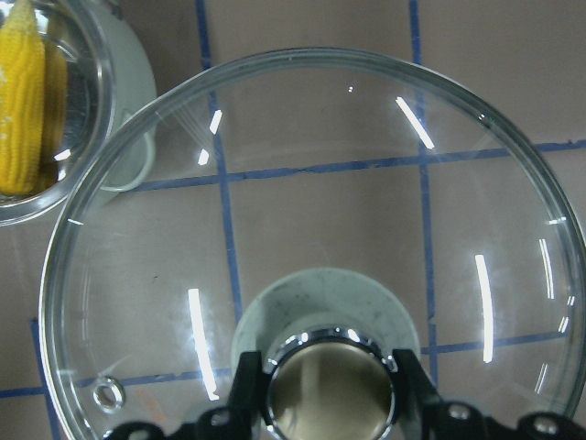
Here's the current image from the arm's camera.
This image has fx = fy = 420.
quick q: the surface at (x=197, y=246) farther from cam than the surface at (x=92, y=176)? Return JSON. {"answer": true}
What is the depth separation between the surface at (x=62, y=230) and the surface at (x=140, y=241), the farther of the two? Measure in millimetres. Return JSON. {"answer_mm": 304}
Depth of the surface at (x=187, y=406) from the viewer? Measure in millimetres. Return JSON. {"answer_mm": 512}
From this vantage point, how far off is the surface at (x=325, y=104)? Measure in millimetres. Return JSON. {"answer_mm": 475}
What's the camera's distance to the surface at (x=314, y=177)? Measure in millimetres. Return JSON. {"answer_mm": 496}
